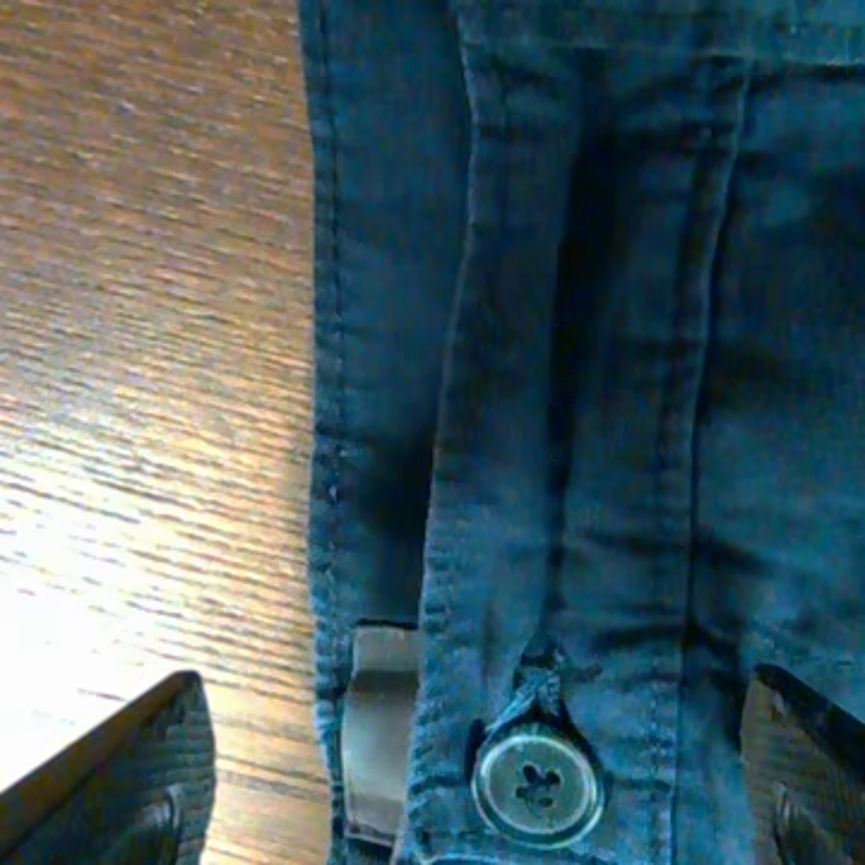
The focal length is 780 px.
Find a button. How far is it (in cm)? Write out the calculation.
Position in the image: (537, 789)
Edges: (487, 818), (589, 759)
Apparent span = √((589 - 487)² + (818 - 759)²) = 118 px
Real span ≈ 1.7 cm
Depth = focal length · real span / apparent span = 780 · 1.7 / 118 = 11.2 cm
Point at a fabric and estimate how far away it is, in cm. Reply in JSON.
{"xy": [782, 263], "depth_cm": 9.4}
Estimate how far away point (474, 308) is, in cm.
9.7
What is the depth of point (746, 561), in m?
0.104
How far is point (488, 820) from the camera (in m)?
0.113
